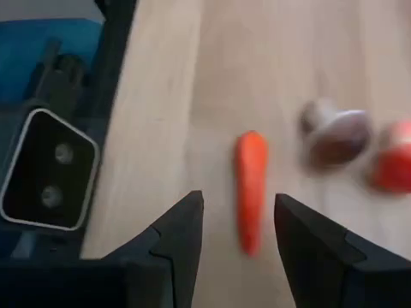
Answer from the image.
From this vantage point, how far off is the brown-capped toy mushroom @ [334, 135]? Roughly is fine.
Maybe 4 in.
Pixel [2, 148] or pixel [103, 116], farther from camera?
Pixel [103, 116], I'd say.
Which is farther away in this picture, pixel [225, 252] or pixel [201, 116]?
It's pixel [201, 116].
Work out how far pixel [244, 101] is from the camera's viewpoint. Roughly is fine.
6 in.
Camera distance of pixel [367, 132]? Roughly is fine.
Roughly 4 in from the viewpoint.
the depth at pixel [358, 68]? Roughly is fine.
It's roughly 6 in from the lens.
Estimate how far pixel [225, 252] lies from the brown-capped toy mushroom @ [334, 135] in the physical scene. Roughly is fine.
I'd say 3 in.
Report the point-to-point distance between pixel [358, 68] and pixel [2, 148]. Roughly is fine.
Best guess: 6 in.
